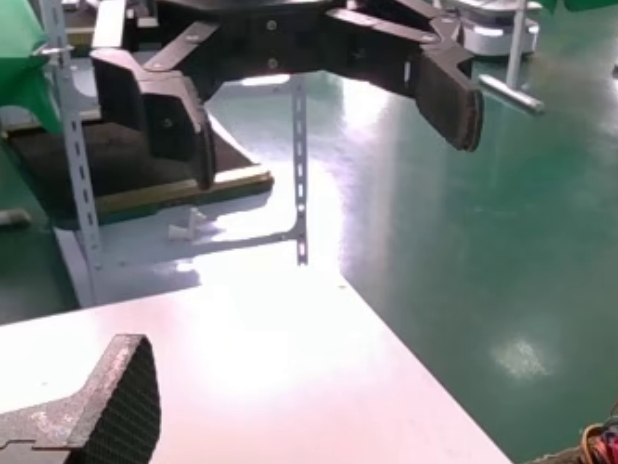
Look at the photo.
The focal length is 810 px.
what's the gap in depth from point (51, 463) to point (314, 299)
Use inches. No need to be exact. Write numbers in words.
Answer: thirty-eight inches
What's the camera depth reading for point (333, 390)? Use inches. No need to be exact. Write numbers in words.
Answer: thirty-six inches
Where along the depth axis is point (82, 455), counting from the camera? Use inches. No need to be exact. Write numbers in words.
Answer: four inches
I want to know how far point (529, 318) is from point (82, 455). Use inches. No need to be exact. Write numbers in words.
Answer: seventy-seven inches
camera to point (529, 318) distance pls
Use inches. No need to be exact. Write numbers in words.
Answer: seventy-eight inches
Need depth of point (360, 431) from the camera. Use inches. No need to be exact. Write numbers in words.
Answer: thirty-four inches
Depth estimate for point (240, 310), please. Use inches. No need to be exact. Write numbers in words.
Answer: forty-two inches
